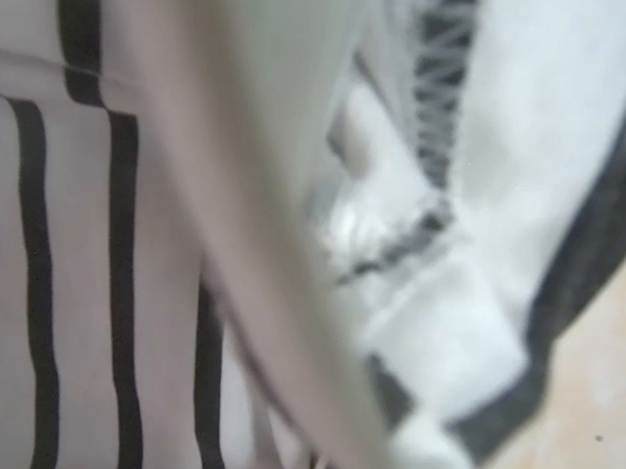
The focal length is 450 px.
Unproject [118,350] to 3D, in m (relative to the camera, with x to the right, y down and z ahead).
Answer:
(-0.042, 0.024, 0.097)

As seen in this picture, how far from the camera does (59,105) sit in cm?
8.8

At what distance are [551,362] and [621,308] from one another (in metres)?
0.018

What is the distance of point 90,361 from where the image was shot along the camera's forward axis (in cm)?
9.8

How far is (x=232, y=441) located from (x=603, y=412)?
8.3 cm

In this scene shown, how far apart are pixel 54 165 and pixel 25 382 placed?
46 millimetres

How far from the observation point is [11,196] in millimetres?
92

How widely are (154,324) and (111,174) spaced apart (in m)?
0.031

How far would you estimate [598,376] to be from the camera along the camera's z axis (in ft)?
0.321

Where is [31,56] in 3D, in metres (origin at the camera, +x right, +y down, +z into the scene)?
(-0.053, -0.031, 0.085)

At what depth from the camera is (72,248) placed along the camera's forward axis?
9.4 centimetres

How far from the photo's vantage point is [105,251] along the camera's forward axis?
9.4cm

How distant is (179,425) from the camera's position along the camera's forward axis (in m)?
0.099

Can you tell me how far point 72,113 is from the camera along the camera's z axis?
88 mm

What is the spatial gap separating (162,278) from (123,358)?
0.020 metres

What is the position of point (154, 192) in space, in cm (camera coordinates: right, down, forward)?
(-3.2, -0.8, 9.1)

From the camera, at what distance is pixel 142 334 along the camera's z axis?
9.6 cm
